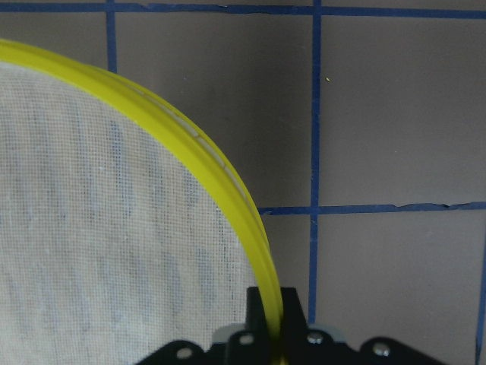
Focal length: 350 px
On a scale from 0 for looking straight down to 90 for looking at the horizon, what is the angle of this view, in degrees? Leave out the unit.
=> 9
